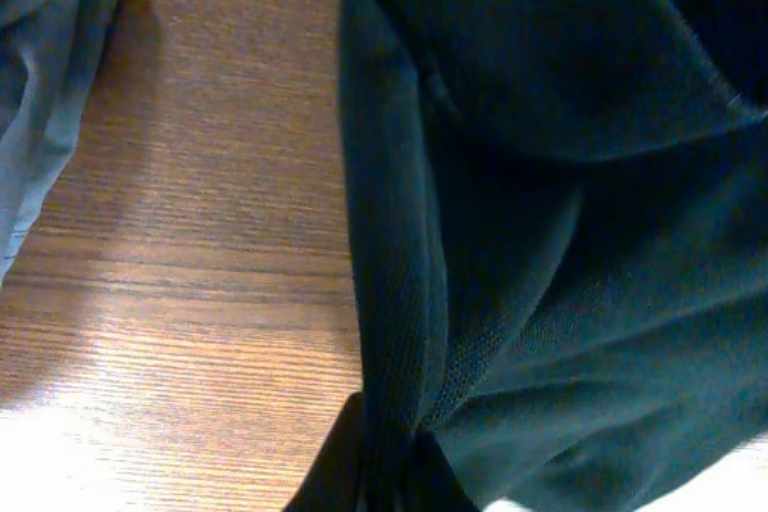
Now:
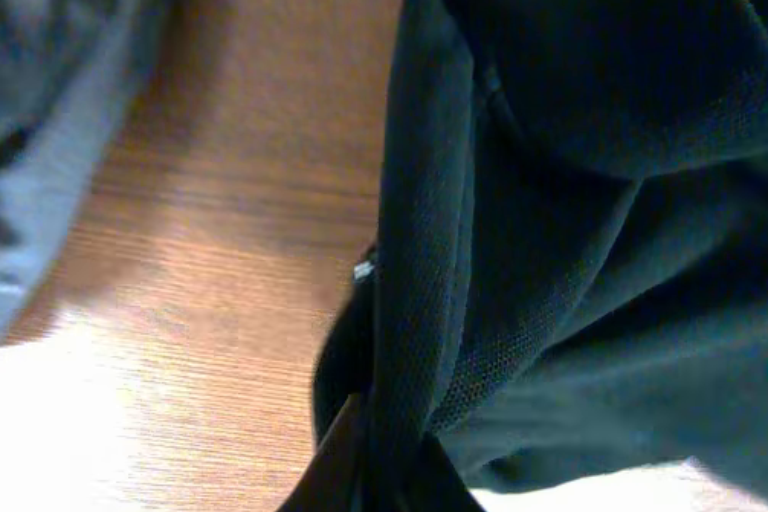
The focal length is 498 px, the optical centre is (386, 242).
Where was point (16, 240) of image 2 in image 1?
out of view
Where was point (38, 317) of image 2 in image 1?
out of view
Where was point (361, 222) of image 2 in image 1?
[305, 301]
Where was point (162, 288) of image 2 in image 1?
[93, 383]
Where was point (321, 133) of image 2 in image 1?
[257, 210]
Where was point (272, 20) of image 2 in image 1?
[199, 96]
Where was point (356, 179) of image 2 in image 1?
[298, 256]
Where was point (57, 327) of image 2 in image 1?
out of view
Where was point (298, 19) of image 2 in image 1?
[226, 93]
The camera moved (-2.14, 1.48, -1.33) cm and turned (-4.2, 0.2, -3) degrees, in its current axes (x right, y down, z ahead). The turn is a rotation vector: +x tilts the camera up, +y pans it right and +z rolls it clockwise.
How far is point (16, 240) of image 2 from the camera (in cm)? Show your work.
Same point in image 1: out of view, so can't triangulate
Depth by eye ≈ 14.3 cm
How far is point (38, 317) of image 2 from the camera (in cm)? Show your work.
Same point in image 1: out of view, so can't triangulate
Depth by eye ≈ 19.4 cm
